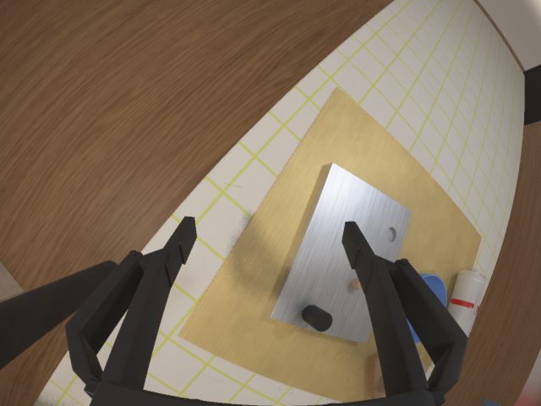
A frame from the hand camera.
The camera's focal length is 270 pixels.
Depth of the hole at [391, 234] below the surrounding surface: 0.5 centimetres
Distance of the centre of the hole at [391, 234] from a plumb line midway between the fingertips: 18.6 centimetres
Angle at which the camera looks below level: 73°
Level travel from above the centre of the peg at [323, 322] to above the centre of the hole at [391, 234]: 14.0 centimetres
